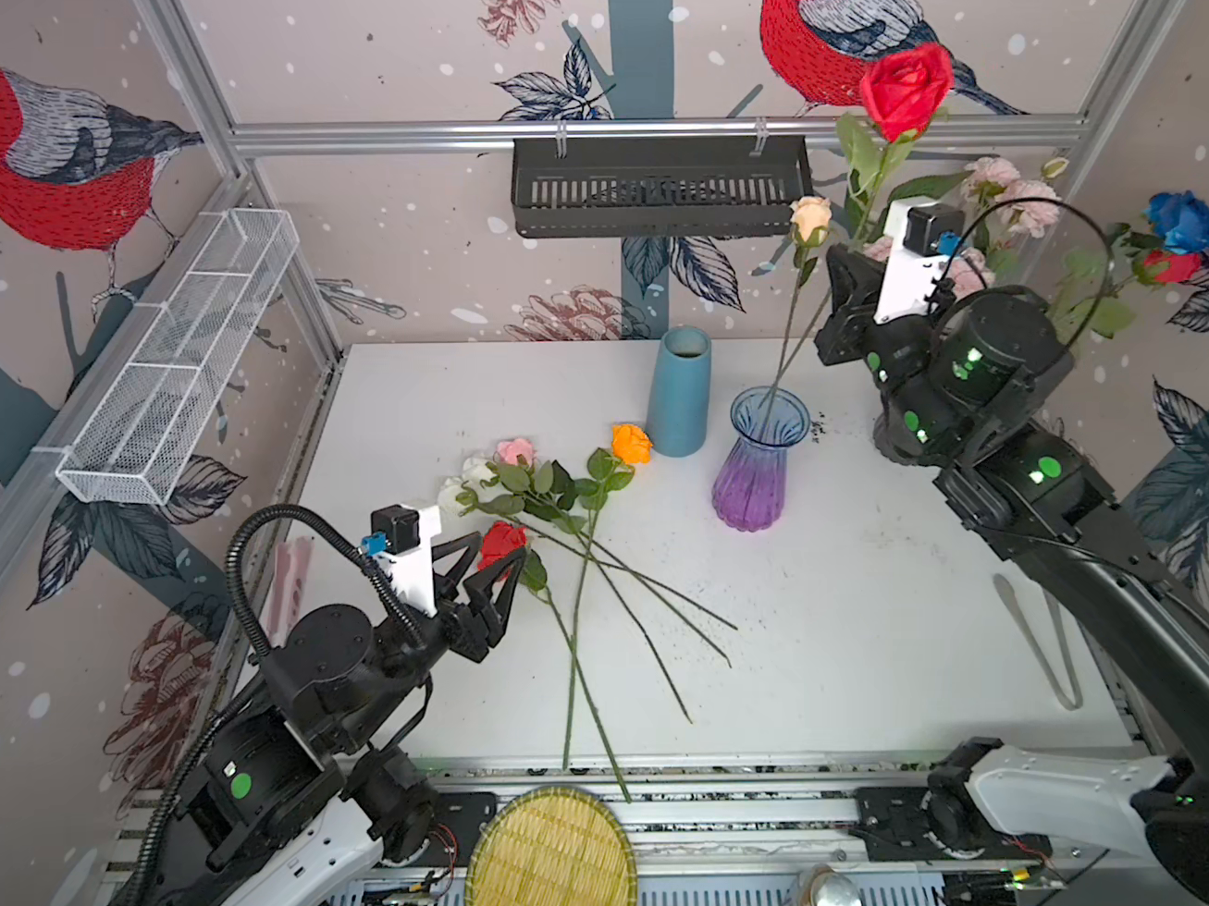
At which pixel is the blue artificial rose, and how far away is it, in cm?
(1182, 223), 72.9 cm
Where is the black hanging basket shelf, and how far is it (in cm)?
(631, 183), 110.3 cm
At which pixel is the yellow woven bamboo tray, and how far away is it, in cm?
(551, 884), 70.4 cm
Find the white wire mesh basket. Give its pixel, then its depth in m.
(130, 459), 0.702 m
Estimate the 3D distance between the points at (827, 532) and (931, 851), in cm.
40.3
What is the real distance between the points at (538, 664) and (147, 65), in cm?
91.6
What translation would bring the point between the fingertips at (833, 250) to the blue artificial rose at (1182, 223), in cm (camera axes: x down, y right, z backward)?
-5.7, 41.7, -11.9
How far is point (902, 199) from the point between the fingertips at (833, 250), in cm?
11.0
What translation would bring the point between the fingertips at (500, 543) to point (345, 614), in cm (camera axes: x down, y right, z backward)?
1.6, -8.1, 16.9
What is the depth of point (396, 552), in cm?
52.8
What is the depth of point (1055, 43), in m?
0.897
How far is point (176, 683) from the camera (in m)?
0.852
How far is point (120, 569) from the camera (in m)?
0.771
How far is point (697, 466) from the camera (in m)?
1.080
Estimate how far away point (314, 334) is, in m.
1.231
